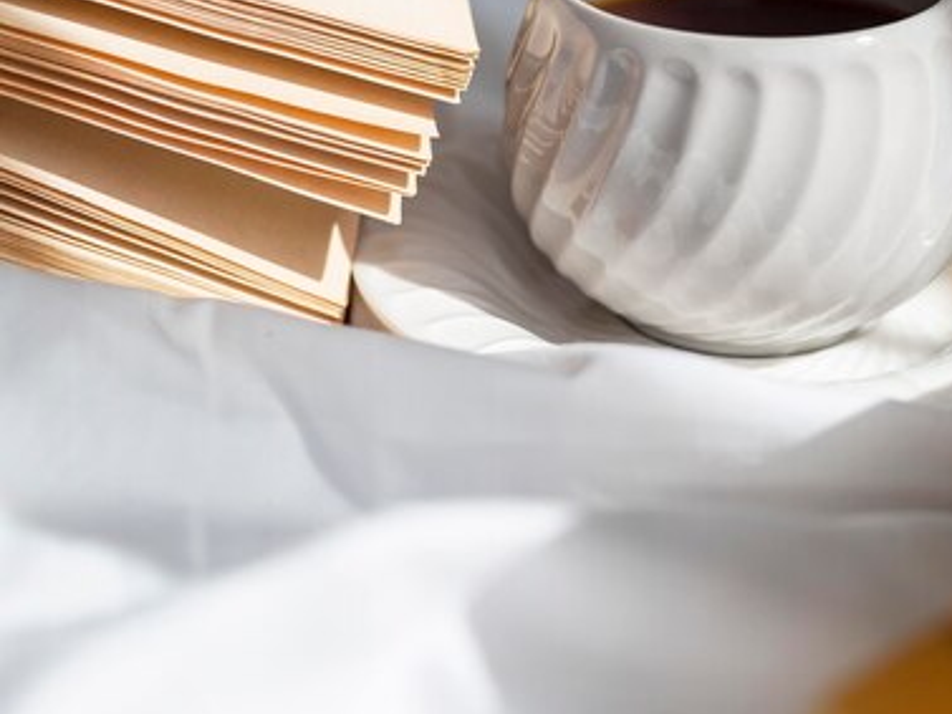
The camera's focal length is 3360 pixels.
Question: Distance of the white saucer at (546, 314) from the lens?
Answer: 64.6 centimeters

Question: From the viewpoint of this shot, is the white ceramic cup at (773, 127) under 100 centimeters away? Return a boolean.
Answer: True

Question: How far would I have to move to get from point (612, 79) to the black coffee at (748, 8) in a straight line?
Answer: 5.1 centimeters

